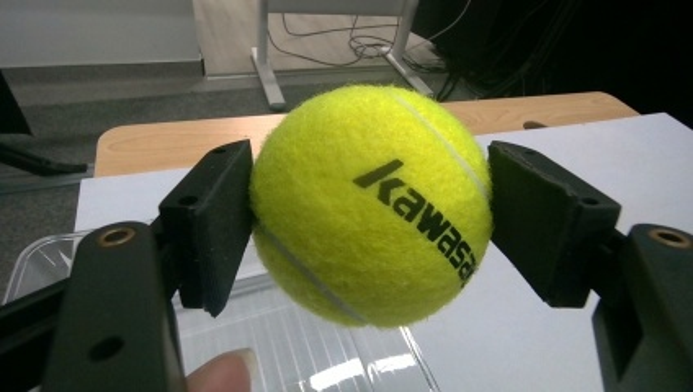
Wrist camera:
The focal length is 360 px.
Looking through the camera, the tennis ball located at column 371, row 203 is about 67 millimetres away.
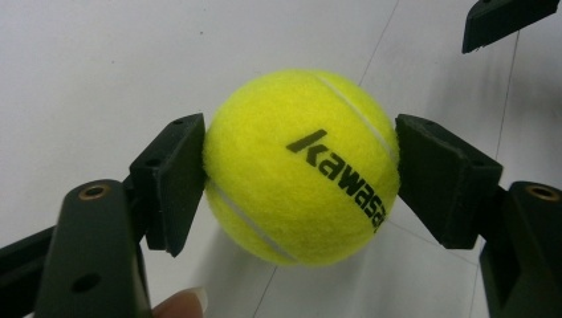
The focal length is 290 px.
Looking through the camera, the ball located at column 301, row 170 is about 66 millimetres away.
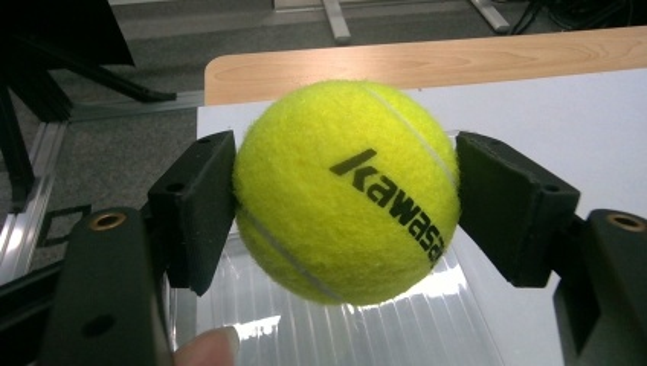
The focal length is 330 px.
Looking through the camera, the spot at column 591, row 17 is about 1359 millimetres away.
